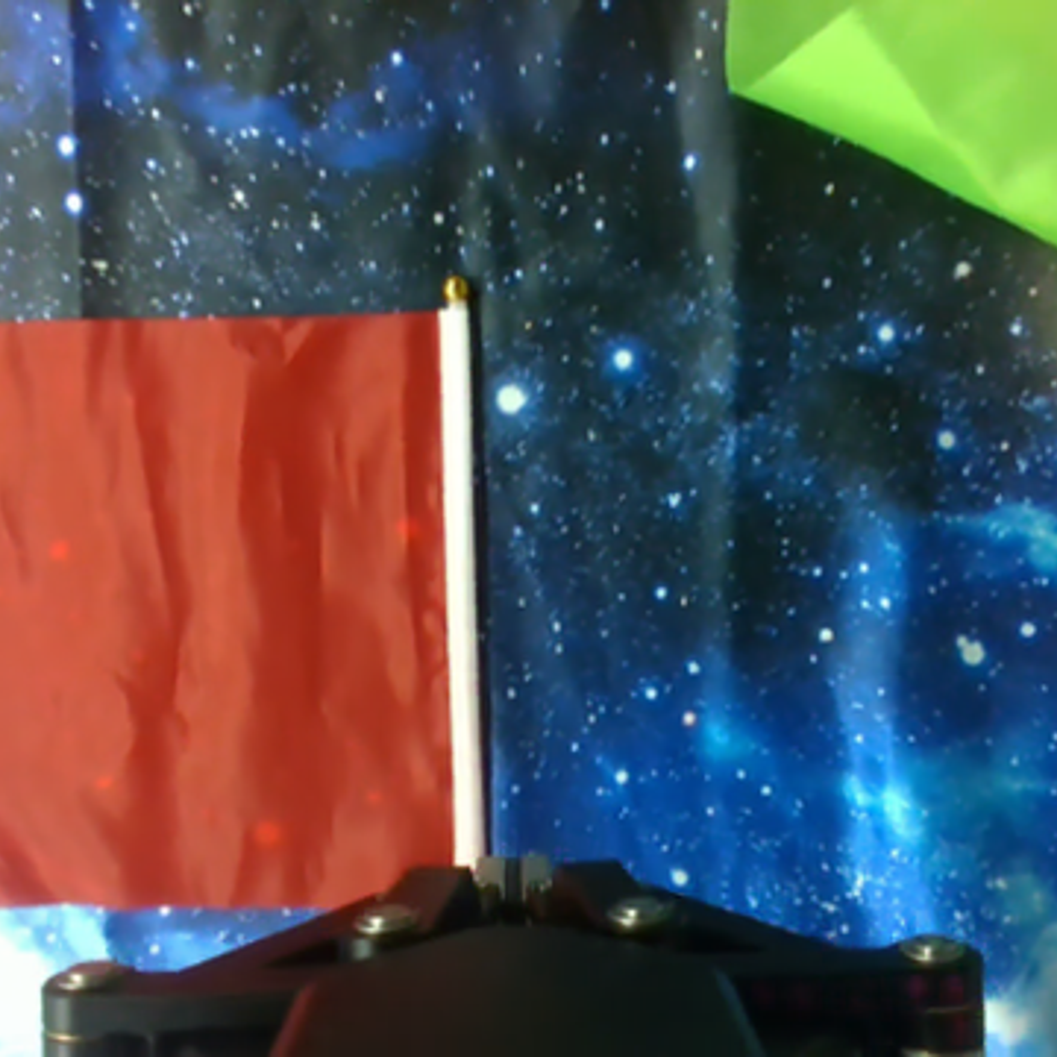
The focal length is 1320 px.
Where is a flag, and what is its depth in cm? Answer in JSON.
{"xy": [42, 568], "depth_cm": 44.5}
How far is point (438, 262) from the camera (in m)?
0.42
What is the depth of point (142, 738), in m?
0.45
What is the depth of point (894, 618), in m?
0.42
